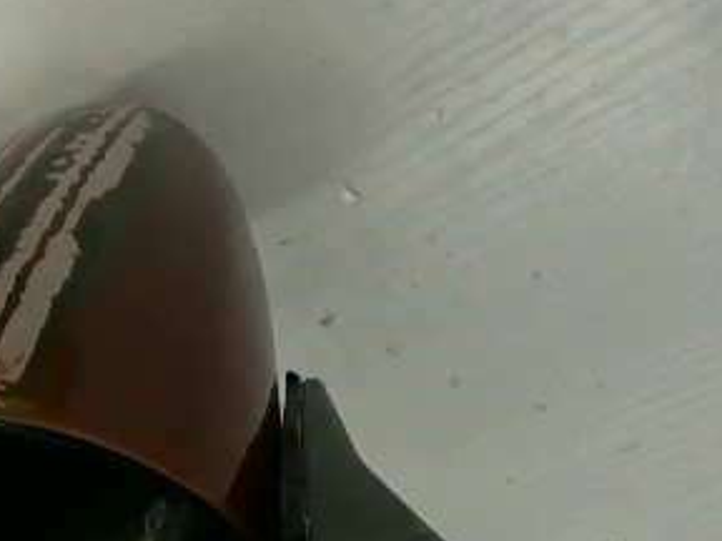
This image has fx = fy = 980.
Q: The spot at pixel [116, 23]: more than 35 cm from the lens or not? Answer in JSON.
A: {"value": false}
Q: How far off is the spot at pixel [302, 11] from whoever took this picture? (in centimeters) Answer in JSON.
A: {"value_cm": 18.8}
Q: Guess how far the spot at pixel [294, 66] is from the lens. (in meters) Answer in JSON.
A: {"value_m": 0.192}
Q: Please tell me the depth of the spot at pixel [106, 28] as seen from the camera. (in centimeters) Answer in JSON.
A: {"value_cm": 18.8}
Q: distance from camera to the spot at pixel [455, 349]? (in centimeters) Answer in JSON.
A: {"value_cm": 21.7}
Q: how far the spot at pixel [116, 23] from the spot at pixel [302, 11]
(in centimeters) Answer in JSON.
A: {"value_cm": 3.6}
